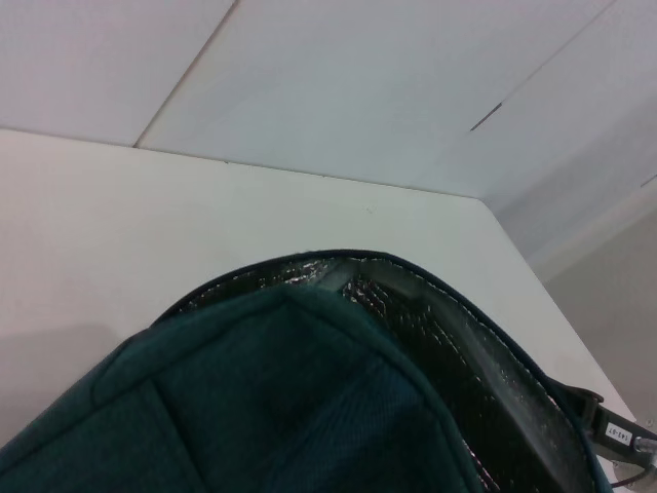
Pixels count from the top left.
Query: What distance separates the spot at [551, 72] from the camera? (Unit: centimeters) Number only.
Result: 67.5
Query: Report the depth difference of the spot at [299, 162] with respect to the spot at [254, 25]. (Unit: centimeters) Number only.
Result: 18.1
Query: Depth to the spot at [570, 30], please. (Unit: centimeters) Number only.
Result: 61.5
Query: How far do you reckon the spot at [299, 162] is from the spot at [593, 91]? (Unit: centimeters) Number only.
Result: 40.8
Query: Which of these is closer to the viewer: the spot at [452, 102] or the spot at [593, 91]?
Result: spot at [452, 102]
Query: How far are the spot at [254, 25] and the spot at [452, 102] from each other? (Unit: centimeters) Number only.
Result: 27.7
